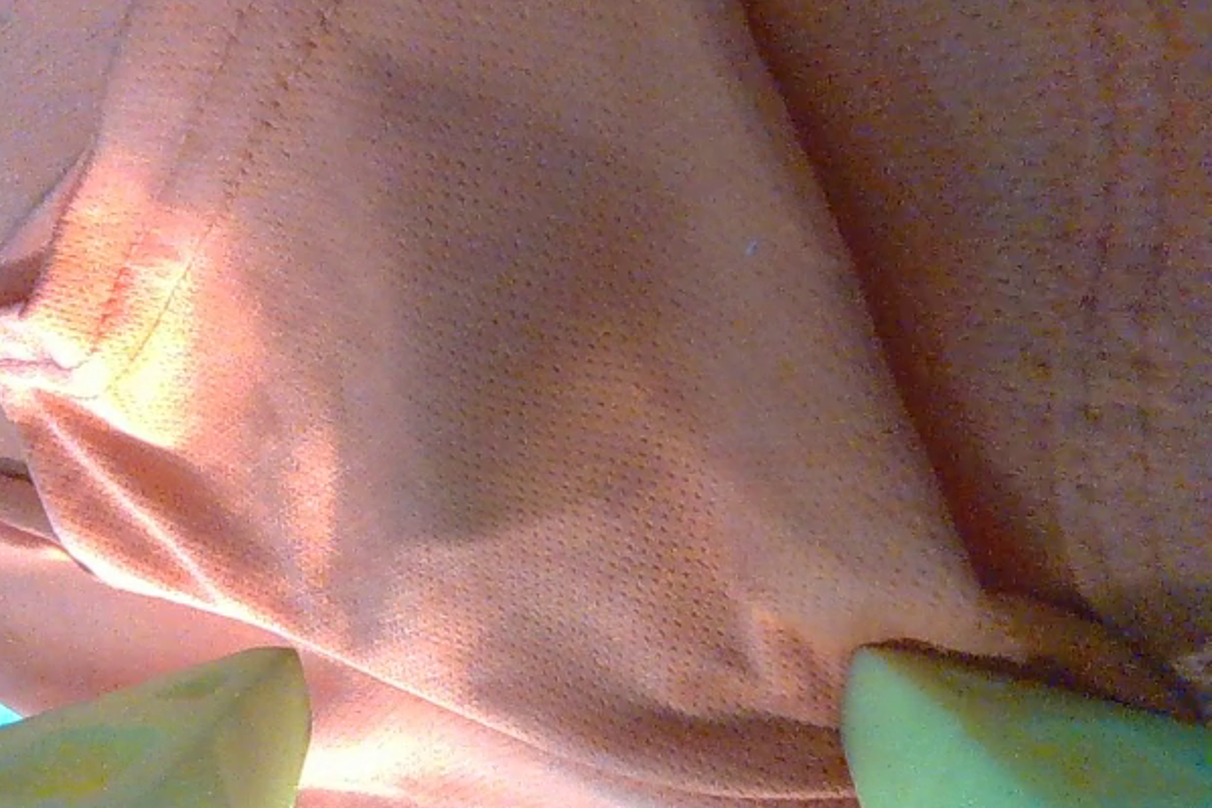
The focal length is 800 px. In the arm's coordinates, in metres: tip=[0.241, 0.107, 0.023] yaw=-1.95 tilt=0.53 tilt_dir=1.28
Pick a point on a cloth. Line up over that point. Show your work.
Cloth: pixel (523, 306)
Where the gripper would land: (611, 640)
Gap right in the image ≈ -0.013 m
Gap up in the image ≈ 0.041 m
Image right, in the arm's axes = (cos(yaw), sin(yaw)) = (cos(-1.95), sin(-1.95)) = (-0.370, -0.929)
Image up, in the arm's axes = (-sin(yaw), cos(yaw)) = (0.929, -0.370)
Move = gap right × image right + gap up × image up = -0.013 × (-0.370, -0.929) + 0.041 × (0.929, -0.370) = (0.043, -0.003) m
Goal = tip + move = (0.241, 0.107) + (0.043, -0.003) = (0.284, 0.104) m
Length of the move = √(0.043² + (-0.003)²) = 0.043 m
Already lined up (within 0.02 m)? 0.043 ≥ 0.02, so no
